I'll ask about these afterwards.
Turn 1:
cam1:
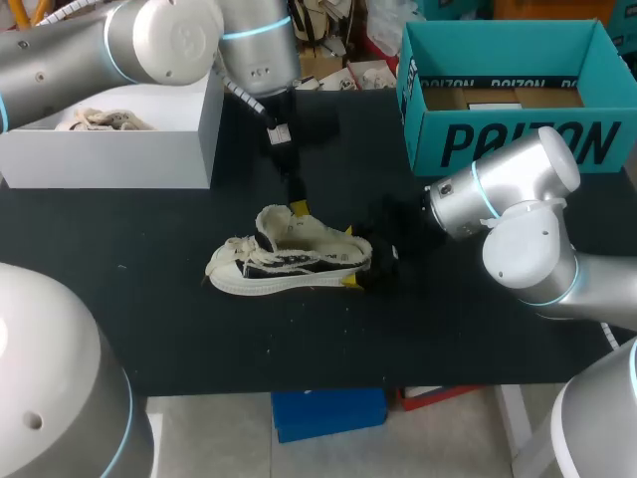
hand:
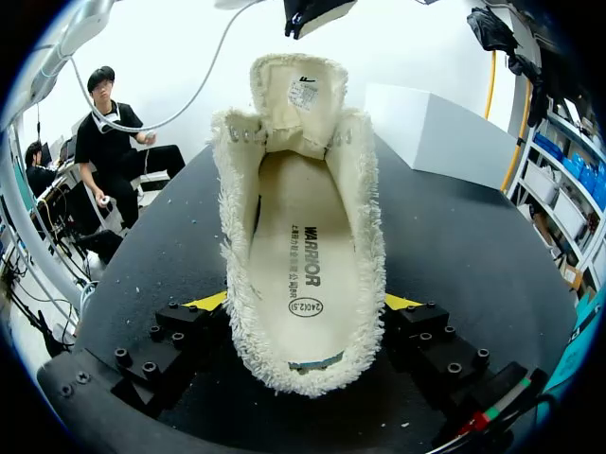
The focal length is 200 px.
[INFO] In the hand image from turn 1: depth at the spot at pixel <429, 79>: 100.4 centimetres
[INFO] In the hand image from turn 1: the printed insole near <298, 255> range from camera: 12.2 centimetres
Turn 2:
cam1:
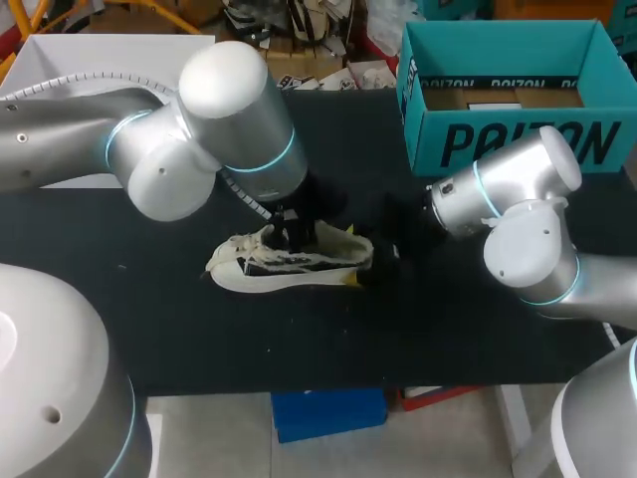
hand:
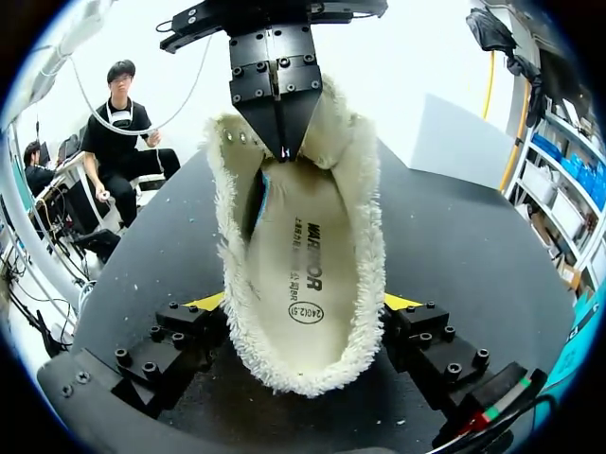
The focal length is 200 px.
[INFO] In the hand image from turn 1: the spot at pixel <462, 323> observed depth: 10.1 centimetres
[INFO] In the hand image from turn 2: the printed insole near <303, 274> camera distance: 10.2 centimetres
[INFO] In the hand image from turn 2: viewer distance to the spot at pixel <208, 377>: 7.7 centimetres
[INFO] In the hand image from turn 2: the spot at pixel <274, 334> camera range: 7.6 centimetres
